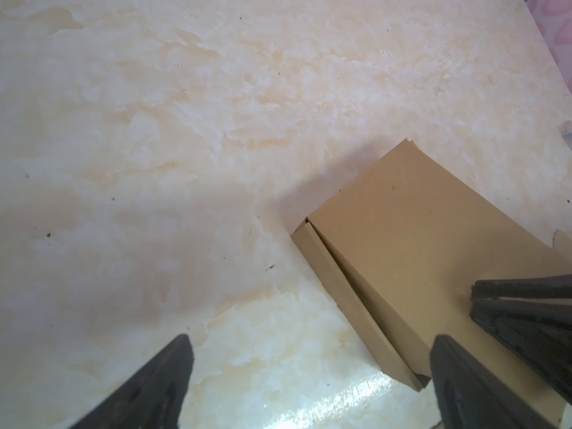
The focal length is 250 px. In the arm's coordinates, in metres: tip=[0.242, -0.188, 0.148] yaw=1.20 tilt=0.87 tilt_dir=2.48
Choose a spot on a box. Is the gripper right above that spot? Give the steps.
Box: at (399, 243)
Where the gripper would land: (255, 325)
Offset right in the picture ≈ 0.099 m
Offset up in the picture ≈ 0.057 m
Picture right, in the arm's axes = (cos(yaw), sin(yaw)) = (cos(1.20), sin(1.20)) = (0.362, 0.932)
Picture up, in the arm's axes = (-sin(yaw), cos(yaw)) = (-0.932, 0.362)
Move = offset right × picture right + offset up × picture up = 0.099 × (0.362, 0.932) + 0.057 × (-0.932, 0.362) = (-0.017, 0.113) m
New position = tip + move = (0.242, -0.188) + (-0.017, 0.113) = (0.225, -0.075) m
Distance to move = √((-0.017)² + 0.113²) = 0.114 m
Lined up (within 0.02 m)? 0.114 ≥ 0.02, so no
